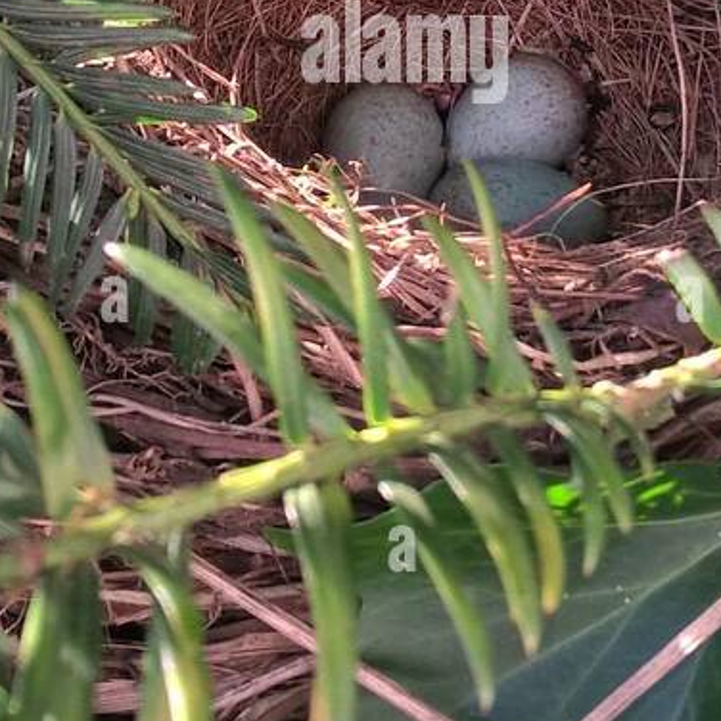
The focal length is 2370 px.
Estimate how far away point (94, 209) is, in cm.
27.5
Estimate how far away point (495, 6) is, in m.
0.418
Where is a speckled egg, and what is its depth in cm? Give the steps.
Pixel: (526, 198)
Edges: (443, 177), (604, 221)
Span in the image = √((604 - 443)² + (221 - 177)²) = 167 px
Actual span ≈ 2.7 cm
Depth = focal length · actual span / span in the image = 2370 · 2.7 / 167 = 38.3 cm
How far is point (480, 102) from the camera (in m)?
0.403
